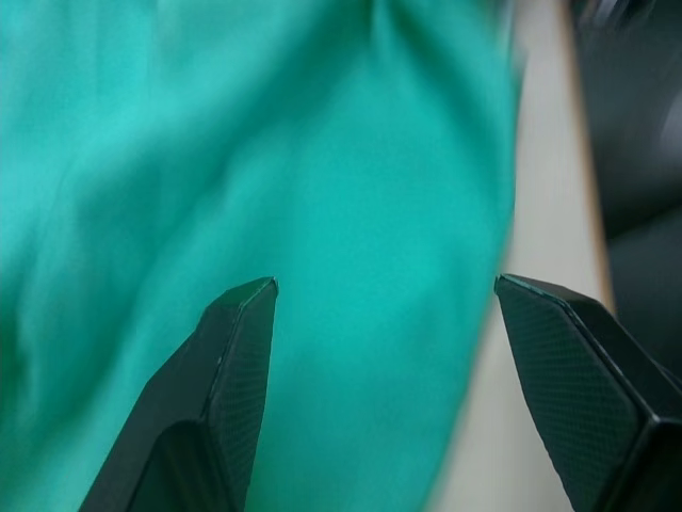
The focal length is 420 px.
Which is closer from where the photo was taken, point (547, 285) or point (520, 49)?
point (547, 285)

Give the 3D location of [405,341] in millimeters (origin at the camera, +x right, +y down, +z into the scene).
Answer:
(21, 27, 132)

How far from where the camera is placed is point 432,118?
7.09 inches

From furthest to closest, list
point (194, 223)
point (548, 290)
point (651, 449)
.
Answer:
point (194, 223) → point (548, 290) → point (651, 449)

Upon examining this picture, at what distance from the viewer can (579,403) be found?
0.068m

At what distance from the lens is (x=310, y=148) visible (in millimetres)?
161

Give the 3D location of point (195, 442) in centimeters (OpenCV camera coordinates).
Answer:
(-2.0, 2.6, 5.9)

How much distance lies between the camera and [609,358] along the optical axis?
0.209ft

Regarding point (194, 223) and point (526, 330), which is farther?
point (194, 223)

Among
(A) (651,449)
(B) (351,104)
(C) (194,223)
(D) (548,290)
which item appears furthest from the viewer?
(B) (351,104)

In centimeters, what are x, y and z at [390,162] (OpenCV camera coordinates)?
(2.0, -3.7, 16.7)

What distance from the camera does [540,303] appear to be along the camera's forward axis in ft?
0.266

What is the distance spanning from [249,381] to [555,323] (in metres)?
0.057

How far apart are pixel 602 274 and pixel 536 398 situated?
0.090 meters

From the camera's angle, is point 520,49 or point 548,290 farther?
point 520,49

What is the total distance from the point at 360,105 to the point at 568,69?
0.310 ft

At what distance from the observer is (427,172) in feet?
0.558

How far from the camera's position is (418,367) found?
12.8 centimetres

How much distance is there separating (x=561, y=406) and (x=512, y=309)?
1.02 inches

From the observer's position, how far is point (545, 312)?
0.080 metres

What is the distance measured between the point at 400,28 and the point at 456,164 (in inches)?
2.81

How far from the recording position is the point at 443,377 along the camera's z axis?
128 mm

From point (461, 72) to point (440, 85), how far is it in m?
0.011
